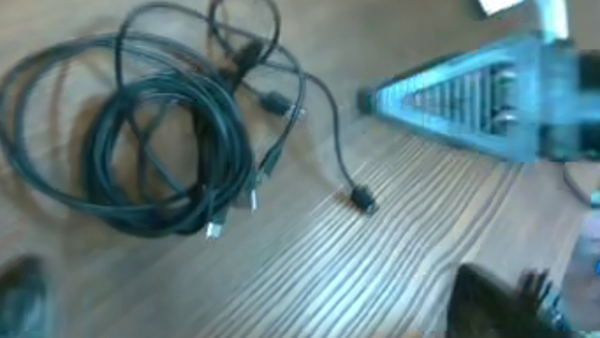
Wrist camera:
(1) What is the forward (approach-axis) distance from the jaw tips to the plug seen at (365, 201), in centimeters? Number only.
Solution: 29.1
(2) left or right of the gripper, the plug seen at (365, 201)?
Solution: right
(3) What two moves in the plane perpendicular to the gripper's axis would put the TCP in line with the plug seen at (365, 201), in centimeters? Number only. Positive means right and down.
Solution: [8.7, 20.6]
